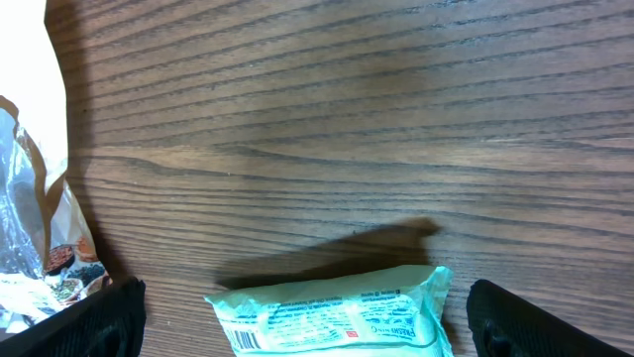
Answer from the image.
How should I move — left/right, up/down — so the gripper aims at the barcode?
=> 3.6 cm left, then 6.9 cm down
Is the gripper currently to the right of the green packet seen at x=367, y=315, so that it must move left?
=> No
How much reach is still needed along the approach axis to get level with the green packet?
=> About 3.0 cm
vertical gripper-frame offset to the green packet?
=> 4.1 cm down
